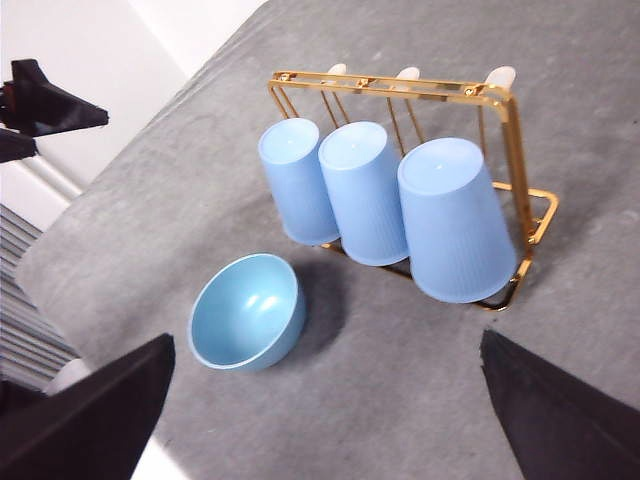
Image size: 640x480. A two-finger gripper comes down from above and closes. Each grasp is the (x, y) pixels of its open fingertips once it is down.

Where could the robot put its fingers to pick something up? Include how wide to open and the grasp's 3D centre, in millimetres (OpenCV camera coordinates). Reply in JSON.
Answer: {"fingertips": [[369, 126], [393, 99]], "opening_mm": 31, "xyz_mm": [43, -101, 362]}

